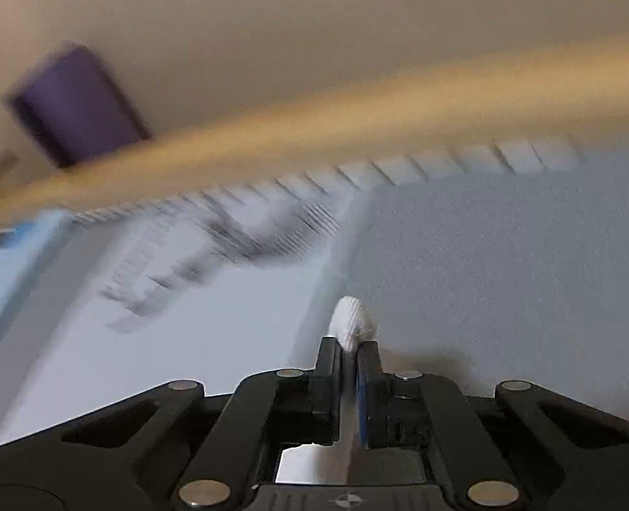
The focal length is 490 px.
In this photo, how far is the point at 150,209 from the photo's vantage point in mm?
575

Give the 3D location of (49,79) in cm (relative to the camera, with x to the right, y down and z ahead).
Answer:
(-56.4, -36.2, 87.6)

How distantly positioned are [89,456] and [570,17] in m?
0.68

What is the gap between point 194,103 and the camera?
0.92 metres

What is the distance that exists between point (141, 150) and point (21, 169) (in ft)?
2.19

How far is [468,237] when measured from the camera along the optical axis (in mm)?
291

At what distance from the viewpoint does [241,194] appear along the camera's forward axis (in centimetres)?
47.6

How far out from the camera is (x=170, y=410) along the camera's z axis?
84 mm

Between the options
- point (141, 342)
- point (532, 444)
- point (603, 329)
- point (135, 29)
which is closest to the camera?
point (532, 444)

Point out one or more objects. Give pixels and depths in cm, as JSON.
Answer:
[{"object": "wooden bed rail", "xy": [420, 93], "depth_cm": 36.5}]

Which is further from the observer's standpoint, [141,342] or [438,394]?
[141,342]

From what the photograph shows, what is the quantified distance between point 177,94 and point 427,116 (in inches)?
28.23

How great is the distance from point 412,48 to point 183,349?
0.54m

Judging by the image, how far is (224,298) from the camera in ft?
1.22

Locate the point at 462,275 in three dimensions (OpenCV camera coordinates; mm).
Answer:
(85, 11, 273)

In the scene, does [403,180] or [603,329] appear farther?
[403,180]

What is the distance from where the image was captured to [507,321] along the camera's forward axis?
235 mm

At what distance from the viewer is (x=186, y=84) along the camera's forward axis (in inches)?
35.30
